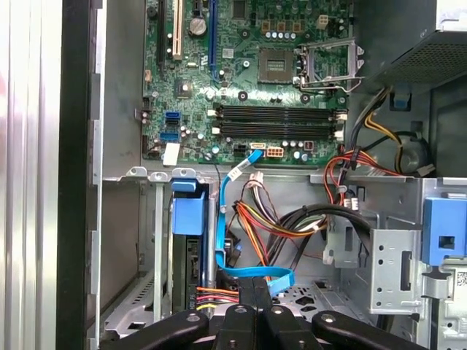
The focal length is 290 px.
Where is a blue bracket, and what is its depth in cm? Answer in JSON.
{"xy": [445, 215], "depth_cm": 19.1}
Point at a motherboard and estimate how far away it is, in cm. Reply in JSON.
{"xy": [245, 76], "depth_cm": 34.3}
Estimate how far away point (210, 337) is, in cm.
10.1
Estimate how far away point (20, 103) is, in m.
0.362
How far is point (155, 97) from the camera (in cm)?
34.3
